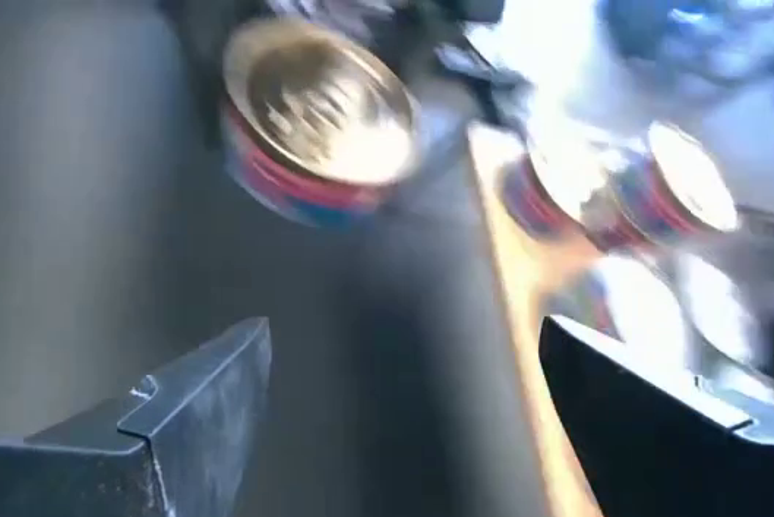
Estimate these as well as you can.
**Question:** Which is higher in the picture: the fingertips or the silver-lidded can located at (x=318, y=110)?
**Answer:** the silver-lidded can located at (x=318, y=110)

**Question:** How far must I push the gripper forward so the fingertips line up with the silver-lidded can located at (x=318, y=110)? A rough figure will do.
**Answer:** 110 millimeters

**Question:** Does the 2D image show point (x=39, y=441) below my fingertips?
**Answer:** yes

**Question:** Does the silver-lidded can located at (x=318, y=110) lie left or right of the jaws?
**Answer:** left

